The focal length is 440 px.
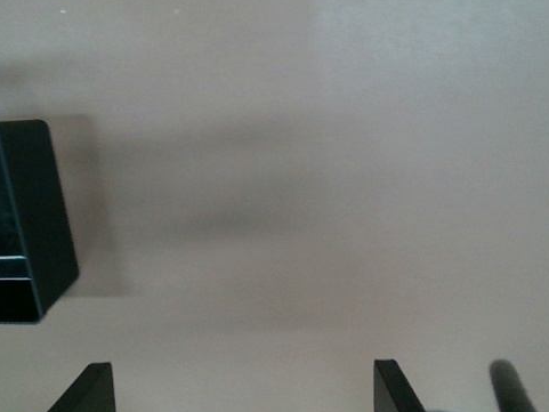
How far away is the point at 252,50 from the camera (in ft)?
1.62

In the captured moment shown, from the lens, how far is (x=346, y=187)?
0.53m

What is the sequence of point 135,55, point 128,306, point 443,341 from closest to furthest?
1. point 135,55
2. point 443,341
3. point 128,306

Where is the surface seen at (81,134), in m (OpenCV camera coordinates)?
(-0.242, -0.090, 0.552)

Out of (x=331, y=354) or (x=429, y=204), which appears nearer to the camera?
(x=429, y=204)

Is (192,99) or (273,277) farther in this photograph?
(273,277)

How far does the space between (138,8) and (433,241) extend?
43.7cm

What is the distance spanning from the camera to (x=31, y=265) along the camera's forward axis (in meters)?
0.50

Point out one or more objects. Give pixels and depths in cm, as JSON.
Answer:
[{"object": "box", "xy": [31, 206], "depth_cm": 50.3}]

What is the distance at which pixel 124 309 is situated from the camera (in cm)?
62.1

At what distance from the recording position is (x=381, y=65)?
18.95 inches

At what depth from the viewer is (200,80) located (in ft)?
1.68

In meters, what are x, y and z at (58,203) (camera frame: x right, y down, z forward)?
(-0.276, -0.003, 0.562)

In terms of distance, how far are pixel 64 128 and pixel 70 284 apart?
20.5 centimetres

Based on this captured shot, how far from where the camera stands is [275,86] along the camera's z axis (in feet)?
1.65

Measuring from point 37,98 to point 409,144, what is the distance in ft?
1.50

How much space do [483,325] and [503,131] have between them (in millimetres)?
243

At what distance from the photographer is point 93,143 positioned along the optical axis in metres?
0.55
